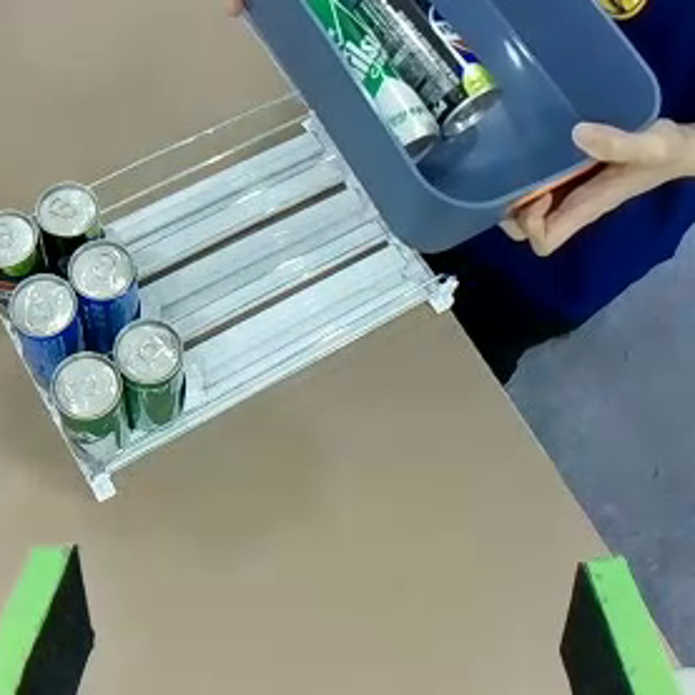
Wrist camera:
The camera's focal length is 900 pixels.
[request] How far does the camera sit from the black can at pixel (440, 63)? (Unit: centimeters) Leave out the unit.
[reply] 58.9
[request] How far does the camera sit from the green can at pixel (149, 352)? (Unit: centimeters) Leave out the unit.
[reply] 65.8
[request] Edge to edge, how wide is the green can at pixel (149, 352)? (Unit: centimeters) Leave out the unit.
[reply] 4.6
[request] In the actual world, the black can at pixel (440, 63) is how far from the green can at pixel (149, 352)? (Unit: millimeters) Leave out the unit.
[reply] 293
